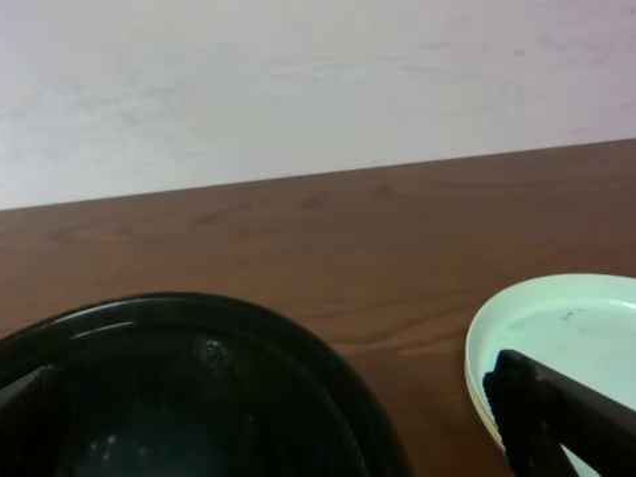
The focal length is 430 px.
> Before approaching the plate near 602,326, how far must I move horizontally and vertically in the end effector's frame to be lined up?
Right 23 cm and down 11 cm
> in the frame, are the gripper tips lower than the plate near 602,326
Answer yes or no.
Yes
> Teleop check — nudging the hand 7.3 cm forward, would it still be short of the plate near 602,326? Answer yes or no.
Yes
